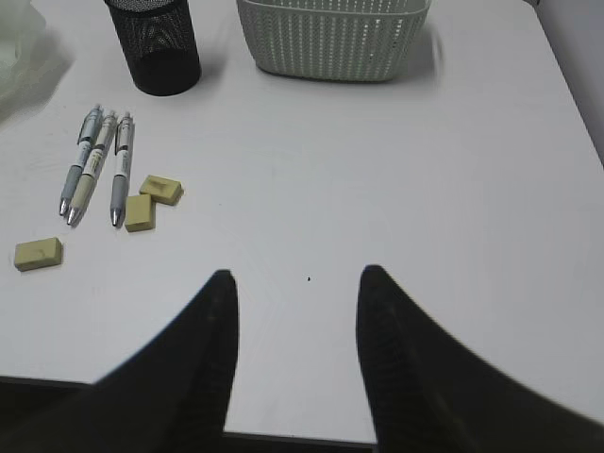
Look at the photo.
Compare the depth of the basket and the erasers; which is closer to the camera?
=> erasers
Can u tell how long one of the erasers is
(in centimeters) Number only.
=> 3.2
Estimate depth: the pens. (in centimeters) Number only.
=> 42.2
